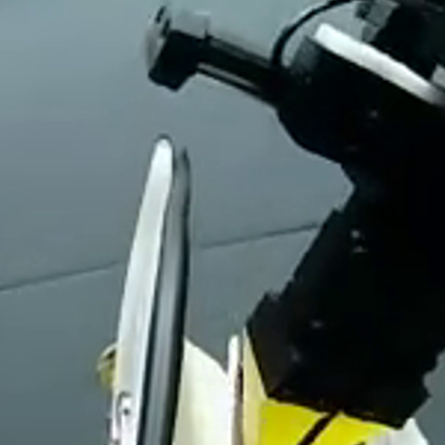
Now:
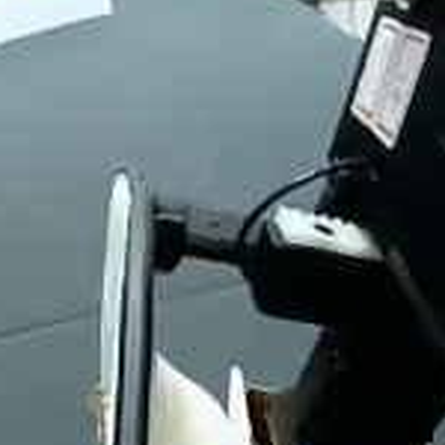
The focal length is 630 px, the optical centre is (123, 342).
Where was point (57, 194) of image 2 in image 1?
[41, 143]
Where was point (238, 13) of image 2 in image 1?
out of view
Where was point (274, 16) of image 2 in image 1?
out of view
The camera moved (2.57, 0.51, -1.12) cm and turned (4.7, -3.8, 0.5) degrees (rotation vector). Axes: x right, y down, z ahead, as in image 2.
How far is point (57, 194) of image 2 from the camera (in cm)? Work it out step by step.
In image 1: (41, 143)
Lens distortion: too large to triangulate
Depth ≈ 65.1 cm
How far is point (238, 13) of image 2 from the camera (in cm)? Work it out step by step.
In image 1: out of view, so can't triangulate
Depth ≈ 109.5 cm
